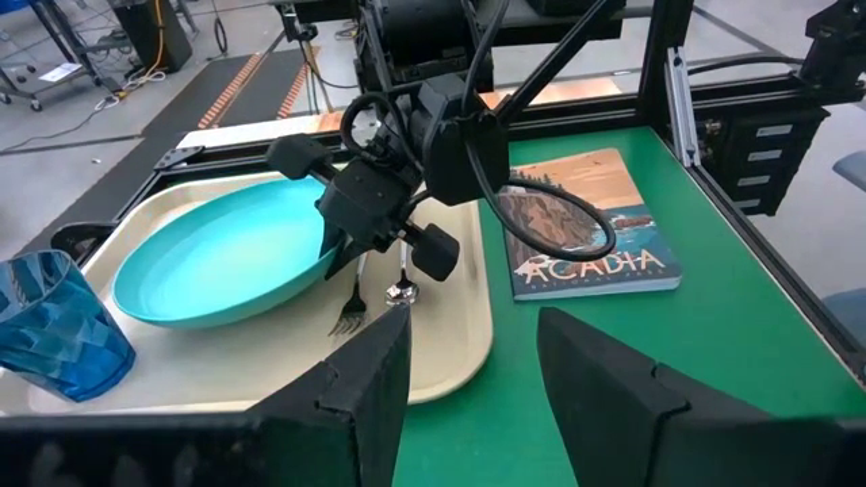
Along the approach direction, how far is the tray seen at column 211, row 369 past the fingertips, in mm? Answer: 235
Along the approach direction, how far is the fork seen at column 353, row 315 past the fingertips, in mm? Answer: 274
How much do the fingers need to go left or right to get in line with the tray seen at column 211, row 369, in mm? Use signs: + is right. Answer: -214
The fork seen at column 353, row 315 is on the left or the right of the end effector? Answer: left
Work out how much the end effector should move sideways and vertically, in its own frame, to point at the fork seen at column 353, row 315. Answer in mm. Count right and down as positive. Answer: (-90, 148)
